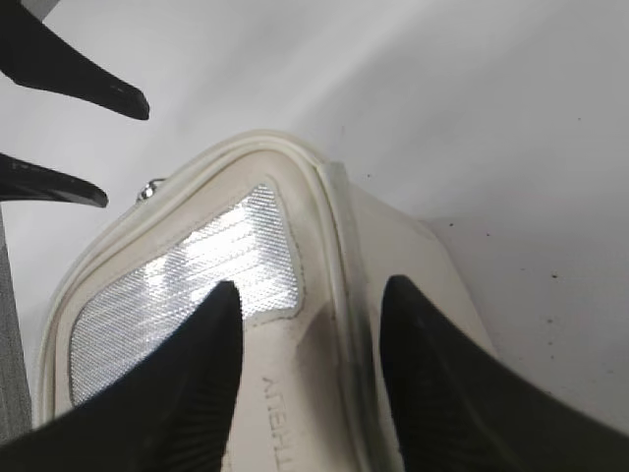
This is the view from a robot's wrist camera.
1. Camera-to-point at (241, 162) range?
143 millimeters
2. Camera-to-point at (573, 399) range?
204 millimeters
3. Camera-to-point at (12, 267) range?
458 millimeters
